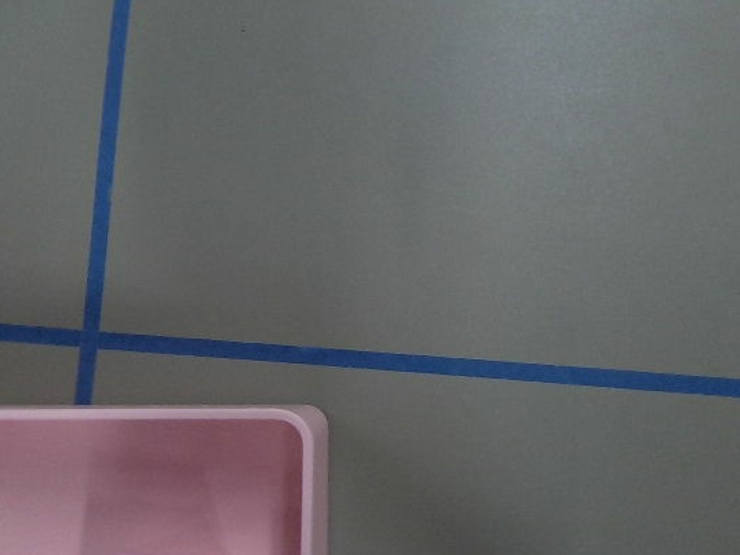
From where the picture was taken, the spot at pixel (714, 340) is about 34 centimeters away.
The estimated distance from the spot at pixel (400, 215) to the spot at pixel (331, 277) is 5 centimeters.
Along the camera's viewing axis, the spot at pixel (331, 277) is 36 centimeters out.
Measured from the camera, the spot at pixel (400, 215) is 36 centimeters away.
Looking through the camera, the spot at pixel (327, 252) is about 37 centimeters away.
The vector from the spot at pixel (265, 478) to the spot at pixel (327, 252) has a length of 13 centimeters.
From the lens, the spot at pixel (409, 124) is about 37 centimeters away.
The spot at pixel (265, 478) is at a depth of 35 centimeters.
